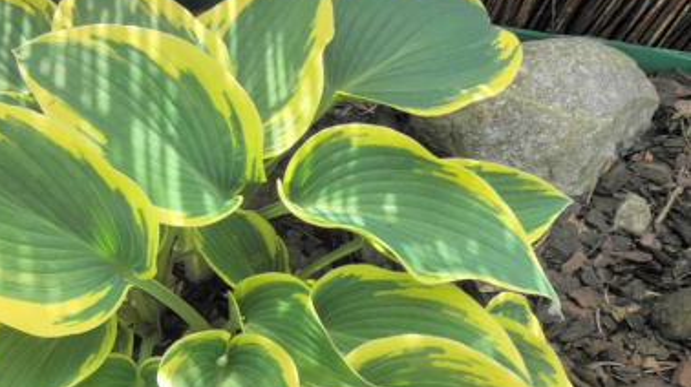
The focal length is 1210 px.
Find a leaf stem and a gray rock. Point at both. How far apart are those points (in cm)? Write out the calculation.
Leaf stem: at (174, 303), depth ≈ 94.0 cm
Gray rock: at (552, 114), depth ≈ 114.4 cm
Difference in the image plane ≈ 39.1 cm
Depth difference = 114.4 - 94.0 = 20.4 cm
Straight-line distance = sqrt(difference in the image plane^2 + depth difference^2) = sqrt(39.1^2 + 20.4^2) = 44.1 cm
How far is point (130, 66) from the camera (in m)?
0.845
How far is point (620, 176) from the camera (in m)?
1.222
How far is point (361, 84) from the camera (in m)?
0.986
